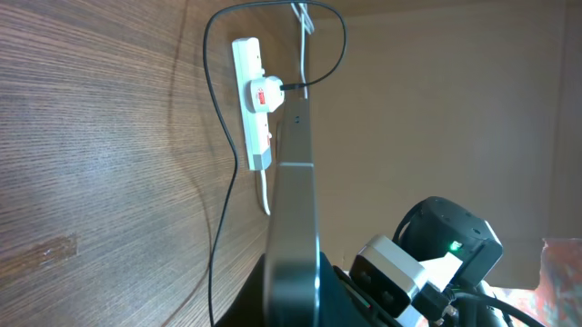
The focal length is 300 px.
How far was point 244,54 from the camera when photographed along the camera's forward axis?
423 millimetres

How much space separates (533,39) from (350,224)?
2.255 feet

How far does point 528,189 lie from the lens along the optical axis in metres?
0.784

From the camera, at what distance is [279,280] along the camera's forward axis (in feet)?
0.202

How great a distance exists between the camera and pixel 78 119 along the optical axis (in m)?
0.208

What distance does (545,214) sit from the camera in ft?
2.568

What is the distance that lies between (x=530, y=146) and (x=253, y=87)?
771mm

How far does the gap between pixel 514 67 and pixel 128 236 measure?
933 mm

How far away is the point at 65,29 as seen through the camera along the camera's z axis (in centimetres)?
19.8

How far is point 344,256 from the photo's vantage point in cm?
93.3

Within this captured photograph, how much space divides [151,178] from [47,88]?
11.2 cm

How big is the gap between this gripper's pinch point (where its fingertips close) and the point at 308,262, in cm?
3.4

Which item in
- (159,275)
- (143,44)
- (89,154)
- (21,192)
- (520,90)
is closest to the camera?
(21,192)

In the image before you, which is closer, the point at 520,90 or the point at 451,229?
the point at 451,229

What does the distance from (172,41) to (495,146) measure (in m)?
0.834

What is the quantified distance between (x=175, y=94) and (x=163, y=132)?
0.150 feet

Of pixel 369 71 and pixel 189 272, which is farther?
pixel 369 71

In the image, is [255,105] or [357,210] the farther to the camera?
[357,210]

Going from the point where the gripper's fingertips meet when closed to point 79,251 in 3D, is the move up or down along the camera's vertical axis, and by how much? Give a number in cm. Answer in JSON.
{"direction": "down", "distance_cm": 2.9}

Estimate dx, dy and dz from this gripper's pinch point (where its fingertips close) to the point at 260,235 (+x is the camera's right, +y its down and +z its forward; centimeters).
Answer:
(-5.7, 10.0, 45.4)

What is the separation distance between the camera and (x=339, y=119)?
2.900ft

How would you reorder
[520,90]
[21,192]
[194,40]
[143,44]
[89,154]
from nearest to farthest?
[21,192]
[89,154]
[143,44]
[194,40]
[520,90]

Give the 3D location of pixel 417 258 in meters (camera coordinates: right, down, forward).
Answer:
(0.109, 0.082, 0.254)

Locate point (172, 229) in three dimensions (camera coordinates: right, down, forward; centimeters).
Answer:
(-12.5, 6.9, 30.8)

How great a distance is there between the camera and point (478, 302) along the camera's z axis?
0.869 ft

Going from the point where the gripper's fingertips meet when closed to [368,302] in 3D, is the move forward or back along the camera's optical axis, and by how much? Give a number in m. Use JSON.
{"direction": "forward", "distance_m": 0.125}

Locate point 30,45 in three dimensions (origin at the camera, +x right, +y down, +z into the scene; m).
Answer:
(-0.160, -0.072, 0.178)
